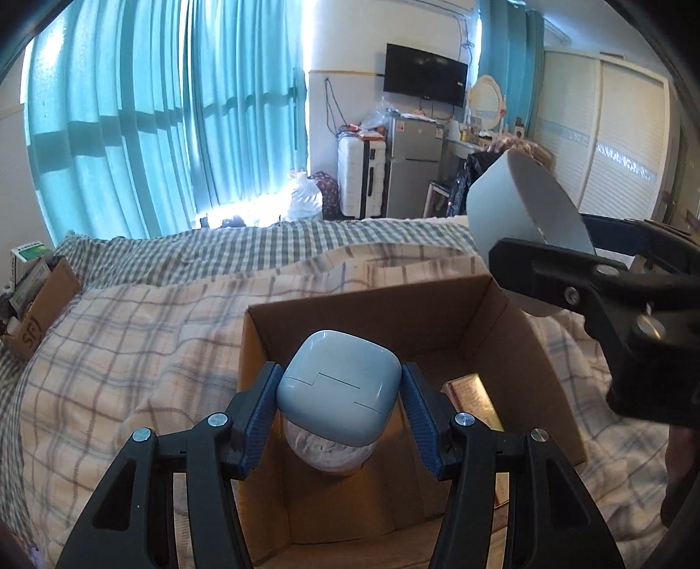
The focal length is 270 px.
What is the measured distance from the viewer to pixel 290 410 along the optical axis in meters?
0.095

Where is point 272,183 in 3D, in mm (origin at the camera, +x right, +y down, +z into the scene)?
(-566, -977, 2057)

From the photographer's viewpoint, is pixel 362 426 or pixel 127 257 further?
pixel 127 257

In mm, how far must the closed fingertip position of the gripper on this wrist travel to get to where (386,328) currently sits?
111

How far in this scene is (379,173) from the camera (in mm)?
1673

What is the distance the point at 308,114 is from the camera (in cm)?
167.7

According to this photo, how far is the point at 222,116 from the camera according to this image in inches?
61.95

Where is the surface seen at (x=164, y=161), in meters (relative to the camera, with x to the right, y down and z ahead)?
(-1.050, -0.831, 1.203)

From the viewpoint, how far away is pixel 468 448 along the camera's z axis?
0.066 metres

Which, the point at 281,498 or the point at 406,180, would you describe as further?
the point at 406,180

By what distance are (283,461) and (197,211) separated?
2226mm

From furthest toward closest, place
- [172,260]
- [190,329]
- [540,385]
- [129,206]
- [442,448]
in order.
[129,206] > [172,260] > [190,329] > [540,385] > [442,448]

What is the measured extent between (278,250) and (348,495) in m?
0.348

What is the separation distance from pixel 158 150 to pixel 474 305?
167.9cm

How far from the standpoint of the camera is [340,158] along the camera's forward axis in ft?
5.830

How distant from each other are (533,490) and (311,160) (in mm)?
2233

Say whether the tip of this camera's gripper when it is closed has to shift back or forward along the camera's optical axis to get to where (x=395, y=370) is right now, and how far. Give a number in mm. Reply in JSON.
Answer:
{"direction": "back", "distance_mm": 26}

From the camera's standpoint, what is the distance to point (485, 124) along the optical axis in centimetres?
172.6

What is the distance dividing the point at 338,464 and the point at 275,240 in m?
0.367

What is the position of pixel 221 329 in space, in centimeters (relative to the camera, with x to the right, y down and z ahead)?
(-13.2, 3.2, 27.9)

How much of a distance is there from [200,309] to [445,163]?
2136mm

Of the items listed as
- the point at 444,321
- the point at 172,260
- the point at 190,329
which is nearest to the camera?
the point at 444,321

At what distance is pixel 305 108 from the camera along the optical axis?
1691 millimetres

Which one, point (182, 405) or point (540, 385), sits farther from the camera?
point (182, 405)

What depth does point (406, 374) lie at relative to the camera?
104 mm

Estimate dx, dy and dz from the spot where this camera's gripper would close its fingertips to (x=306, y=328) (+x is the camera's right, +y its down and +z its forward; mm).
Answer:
(-27, -12, 85)

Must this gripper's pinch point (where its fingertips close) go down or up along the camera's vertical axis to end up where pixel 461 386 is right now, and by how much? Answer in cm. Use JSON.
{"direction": "down", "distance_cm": 2.9}
